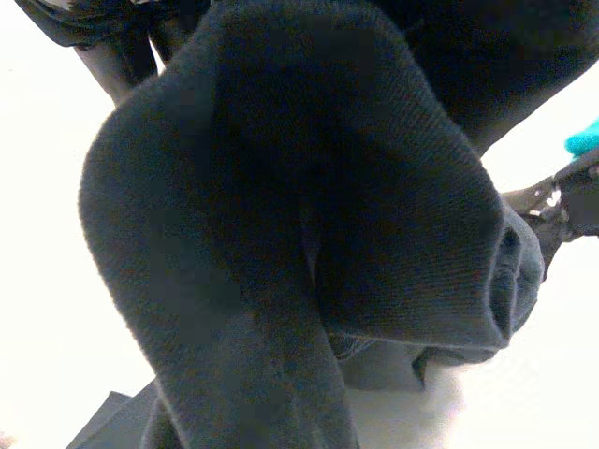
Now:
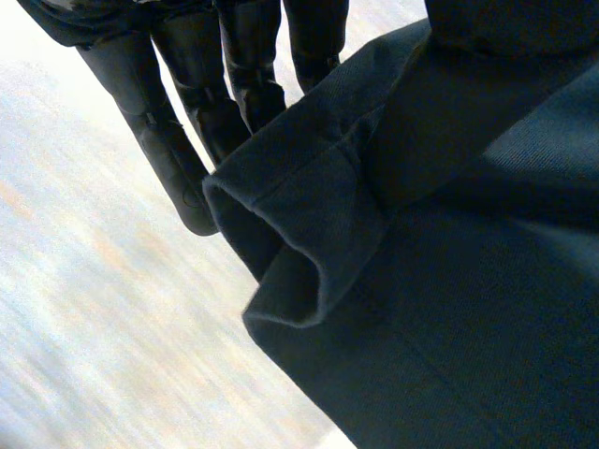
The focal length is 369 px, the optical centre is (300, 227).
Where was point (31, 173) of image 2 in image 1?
out of view
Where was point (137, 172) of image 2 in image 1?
[60, 62]
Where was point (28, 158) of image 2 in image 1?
out of view
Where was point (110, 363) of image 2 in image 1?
out of view
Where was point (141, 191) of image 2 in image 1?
[60, 82]
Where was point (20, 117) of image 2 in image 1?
out of view
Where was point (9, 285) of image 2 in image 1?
out of view
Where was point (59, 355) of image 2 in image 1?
out of view
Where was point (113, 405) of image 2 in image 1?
out of view
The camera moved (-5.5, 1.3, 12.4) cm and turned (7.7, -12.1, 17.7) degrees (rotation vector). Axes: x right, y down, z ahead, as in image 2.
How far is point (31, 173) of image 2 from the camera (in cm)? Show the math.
Same point in image 1: out of view, so can't triangulate
Depth ≈ 52.7 cm
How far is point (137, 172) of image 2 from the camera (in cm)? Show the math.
Same point in image 1: (60, 62)
Lens distortion: small
With the camera's turn undone = (60, 62) rotated by (-7.7, 12.1, -17.7) degrees = (139, 189)
Shift in y = 189 − 172 = 17 px
Pixels from centre = 189 − 227 = -38 px
Depth = (focal length × move down − pixels from centre × move ahead) / shift = (369 × 1.3 − (-38) × 12.4) / 17 = (479.7 − (-471.2)) / 17 = 950.9 / 17 = 55.9 cm
